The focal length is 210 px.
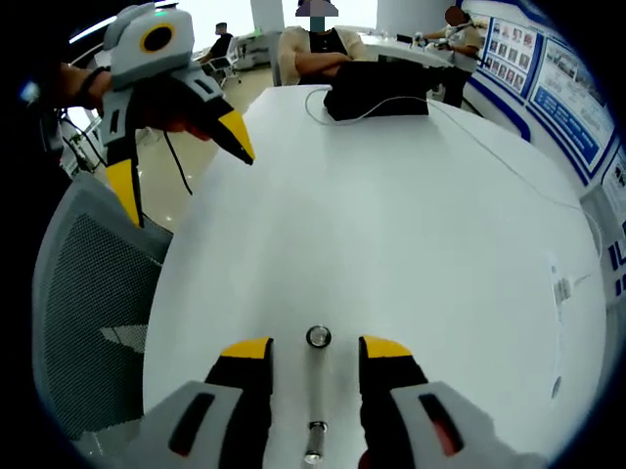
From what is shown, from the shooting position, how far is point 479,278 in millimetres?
177

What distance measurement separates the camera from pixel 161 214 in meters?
1.251

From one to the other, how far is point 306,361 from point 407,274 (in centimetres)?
12.4

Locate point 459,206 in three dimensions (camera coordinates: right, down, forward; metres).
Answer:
(0.189, -0.047, 0.224)

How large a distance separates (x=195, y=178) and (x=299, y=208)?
1.571 metres

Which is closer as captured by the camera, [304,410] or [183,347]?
[304,410]

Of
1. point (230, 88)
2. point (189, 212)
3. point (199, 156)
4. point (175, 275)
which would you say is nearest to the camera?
point (175, 275)

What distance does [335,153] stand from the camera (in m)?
0.272

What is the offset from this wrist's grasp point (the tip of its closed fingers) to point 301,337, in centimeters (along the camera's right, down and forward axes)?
(-1.7, 2.1, 3.9)

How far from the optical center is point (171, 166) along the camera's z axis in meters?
1.522

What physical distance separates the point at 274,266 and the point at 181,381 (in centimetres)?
16.3

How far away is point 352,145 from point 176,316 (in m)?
0.322

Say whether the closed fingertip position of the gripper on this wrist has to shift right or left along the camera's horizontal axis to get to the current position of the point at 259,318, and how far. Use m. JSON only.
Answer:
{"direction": "left", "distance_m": 0.056}

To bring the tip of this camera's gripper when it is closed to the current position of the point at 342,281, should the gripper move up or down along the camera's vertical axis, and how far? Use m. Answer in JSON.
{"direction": "up", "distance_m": 0.025}

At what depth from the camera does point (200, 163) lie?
146.7 cm

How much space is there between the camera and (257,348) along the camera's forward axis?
3.63 inches

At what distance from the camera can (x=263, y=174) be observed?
10.15 inches

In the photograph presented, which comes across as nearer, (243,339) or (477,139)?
(243,339)

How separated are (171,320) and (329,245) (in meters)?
0.190

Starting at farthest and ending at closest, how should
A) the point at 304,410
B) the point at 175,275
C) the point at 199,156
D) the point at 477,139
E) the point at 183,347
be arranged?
the point at 199,156 → the point at 477,139 → the point at 175,275 → the point at 183,347 → the point at 304,410

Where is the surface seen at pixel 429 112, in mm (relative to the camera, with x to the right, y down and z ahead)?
(259, -297, 351)

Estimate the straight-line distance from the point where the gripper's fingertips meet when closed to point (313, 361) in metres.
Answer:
0.049

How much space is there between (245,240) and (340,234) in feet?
0.334

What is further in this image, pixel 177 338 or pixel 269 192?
pixel 269 192

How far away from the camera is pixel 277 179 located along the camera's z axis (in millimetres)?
252

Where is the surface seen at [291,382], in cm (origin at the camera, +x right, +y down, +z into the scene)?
(-2.1, 12.0, 14.5)

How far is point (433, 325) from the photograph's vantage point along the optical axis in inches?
6.32
